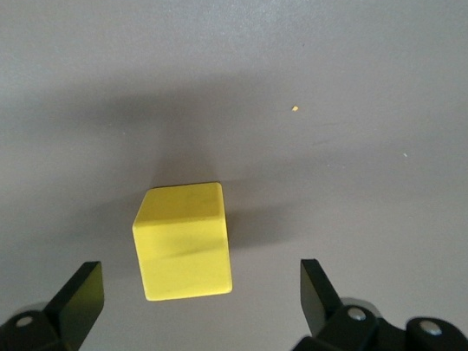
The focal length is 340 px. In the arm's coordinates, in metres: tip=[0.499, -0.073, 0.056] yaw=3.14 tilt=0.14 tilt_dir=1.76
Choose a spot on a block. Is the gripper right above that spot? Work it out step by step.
Block: at (183, 240)
Spot straight below the gripper: (202, 241)
Offset right in the image ≈ -0.011 m
Offset up in the image ≈ 0.001 m
Image right, in the arm's axes = (cos(yaw), sin(yaw)) = (cos(3.14), sin(3.14)) = (-1.000, 0.002)
Image up, in the arm's axes = (-sin(yaw), cos(yaw)) = (-0.002, -1.000)
Move = offset right × image right + offset up × image up = -0.011 × (-1.000, 0.002) + 0.001 × (-0.002, -1.000) = (0.011, -0.001) m
Goal = tip + move = (0.499, -0.073) + (0.011, -0.001) = (0.510, -0.074) m
Length of the move = √(0.011² + (-0.001)²) = 0.011 m
Lined up (within 0.02 m)? 0.011 < 0.02, so yes
